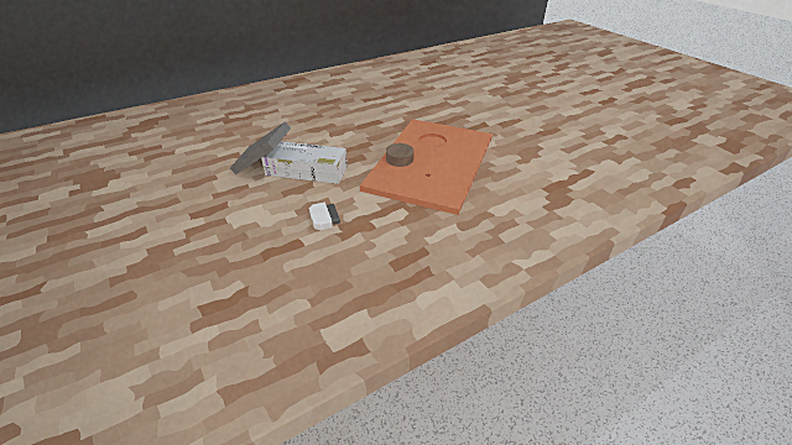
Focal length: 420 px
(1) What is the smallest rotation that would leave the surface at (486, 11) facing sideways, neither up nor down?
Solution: approx. 0°
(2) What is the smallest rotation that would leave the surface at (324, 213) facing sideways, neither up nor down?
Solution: approx. 85°
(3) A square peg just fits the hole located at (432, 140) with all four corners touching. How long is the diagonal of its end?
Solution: approx. 4 cm
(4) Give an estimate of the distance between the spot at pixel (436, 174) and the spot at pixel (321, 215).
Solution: approx. 17 cm
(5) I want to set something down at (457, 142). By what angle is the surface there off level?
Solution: approx. 0°
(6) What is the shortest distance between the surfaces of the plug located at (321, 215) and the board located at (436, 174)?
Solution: approx. 5 cm
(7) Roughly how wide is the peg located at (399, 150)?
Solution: approx. 4 cm
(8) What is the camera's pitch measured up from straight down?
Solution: approx. 50°
